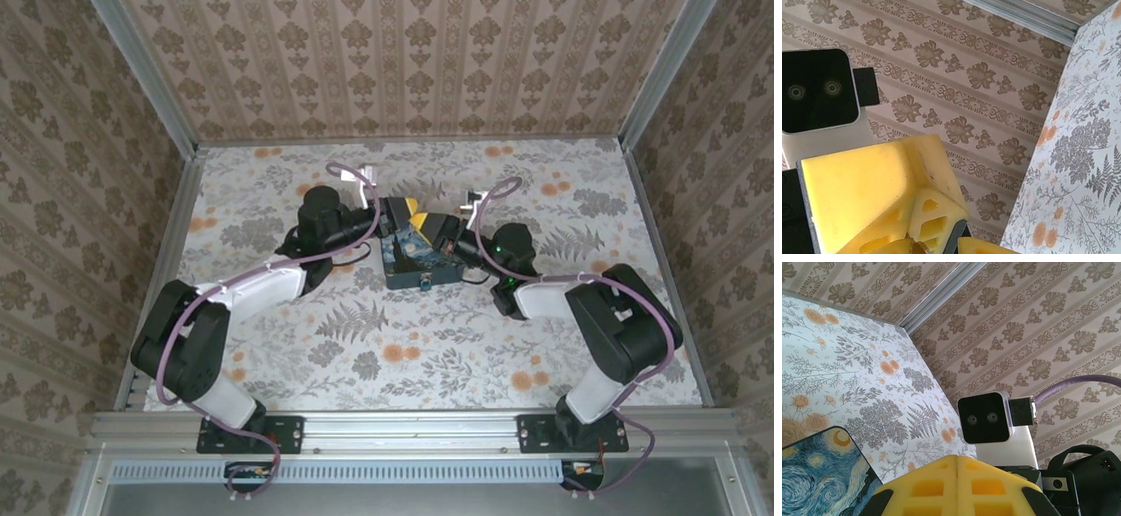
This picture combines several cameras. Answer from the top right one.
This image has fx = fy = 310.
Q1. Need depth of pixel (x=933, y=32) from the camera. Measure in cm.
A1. Approximately 74.7 cm.

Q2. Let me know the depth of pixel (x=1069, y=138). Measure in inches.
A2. Approximately 21.1 in.

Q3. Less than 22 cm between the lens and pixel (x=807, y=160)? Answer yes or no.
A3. Yes.

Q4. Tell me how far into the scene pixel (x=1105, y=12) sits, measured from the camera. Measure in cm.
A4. Approximately 60.1 cm.

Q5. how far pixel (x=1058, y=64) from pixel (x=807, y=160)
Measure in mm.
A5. Approximately 769 mm.

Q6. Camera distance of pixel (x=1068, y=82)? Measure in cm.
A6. Approximately 63.6 cm.

